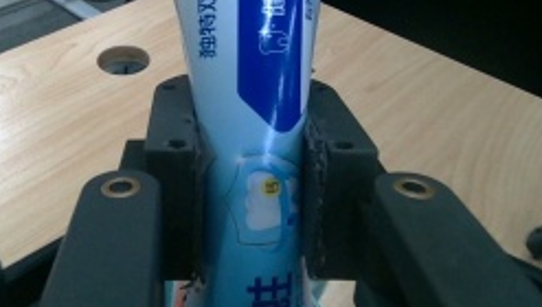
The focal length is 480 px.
Question: Point column 113, row 3 — depth? Answer in millimetres.
Answer: roughly 1686 millimeters

Question: Who's closer to the camera, point column 106, row 248 or point column 134, row 93?
Answer: point column 106, row 248

Question: What's the range from the camera to point column 466, row 275? Answer in millimetres.
Answer: roughly 62 millimeters

Question: Give me the depth of point column 317, row 110. Answer in millimetres.
Answer: roughly 95 millimeters

Question: Determine the additional camera distance of point column 49, row 29 over point column 71, row 303. Answer in millimetres.
Answer: roughly 1473 millimeters

